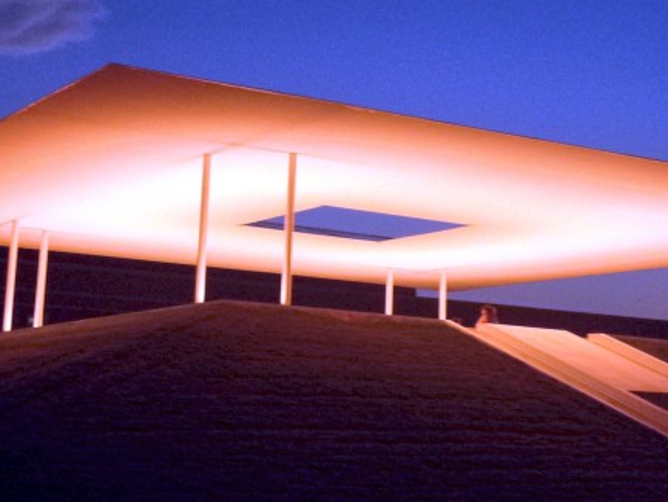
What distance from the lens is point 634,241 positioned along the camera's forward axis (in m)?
22.4

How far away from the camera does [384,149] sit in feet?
48.2

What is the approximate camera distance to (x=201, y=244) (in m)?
15.9

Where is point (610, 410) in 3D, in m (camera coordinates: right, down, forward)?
(3.14, 1.81, 13.35)

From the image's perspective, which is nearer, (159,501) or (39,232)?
(159,501)

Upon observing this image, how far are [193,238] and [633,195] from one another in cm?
952

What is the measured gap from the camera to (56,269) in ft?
100

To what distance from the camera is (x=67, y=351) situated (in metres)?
12.9

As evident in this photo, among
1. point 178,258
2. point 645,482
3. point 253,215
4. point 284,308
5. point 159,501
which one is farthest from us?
point 178,258

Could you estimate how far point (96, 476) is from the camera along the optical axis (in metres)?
9.36

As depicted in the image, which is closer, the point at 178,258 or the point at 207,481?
the point at 207,481

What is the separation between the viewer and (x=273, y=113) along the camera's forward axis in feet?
43.0

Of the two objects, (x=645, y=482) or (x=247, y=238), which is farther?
(x=247, y=238)

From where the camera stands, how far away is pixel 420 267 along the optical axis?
2814 cm

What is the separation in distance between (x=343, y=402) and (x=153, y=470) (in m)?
2.68

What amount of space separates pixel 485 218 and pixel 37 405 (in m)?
10.9

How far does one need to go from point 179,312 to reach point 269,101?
2998mm

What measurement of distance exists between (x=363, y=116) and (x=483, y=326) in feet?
16.9

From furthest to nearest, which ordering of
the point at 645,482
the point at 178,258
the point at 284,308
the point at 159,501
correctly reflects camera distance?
the point at 178,258 > the point at 284,308 > the point at 645,482 > the point at 159,501

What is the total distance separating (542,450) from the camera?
1170 cm

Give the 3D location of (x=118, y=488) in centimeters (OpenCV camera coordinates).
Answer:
(-166, 183, 921)

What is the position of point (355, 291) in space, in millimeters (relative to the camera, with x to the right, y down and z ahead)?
(657, 1196, 35320)

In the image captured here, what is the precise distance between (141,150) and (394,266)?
13.5 meters
